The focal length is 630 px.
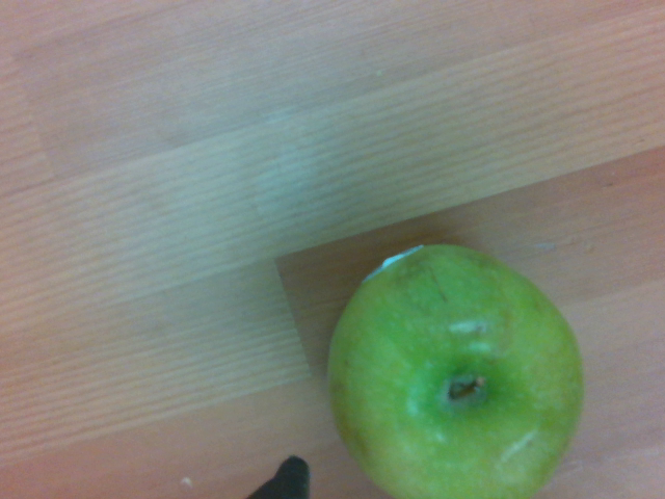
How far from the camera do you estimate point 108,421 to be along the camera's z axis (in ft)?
0.653

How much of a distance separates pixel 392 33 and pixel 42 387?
0.152m

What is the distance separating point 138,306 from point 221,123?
0.202 feet

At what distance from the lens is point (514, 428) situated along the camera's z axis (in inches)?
5.91

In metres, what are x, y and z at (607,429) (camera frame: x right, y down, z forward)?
(0.086, 0.059, 0.201)

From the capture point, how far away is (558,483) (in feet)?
0.666

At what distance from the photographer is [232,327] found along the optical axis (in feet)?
0.643

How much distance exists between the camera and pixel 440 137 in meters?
0.189

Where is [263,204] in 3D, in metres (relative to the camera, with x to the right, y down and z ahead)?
(-0.021, -0.012, 0.191)

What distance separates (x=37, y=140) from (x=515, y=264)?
148 mm

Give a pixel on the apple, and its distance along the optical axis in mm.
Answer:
(455,372), 150 mm

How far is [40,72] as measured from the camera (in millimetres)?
186

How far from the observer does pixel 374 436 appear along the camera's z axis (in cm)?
15.3

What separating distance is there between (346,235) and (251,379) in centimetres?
5.4

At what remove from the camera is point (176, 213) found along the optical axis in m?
0.192
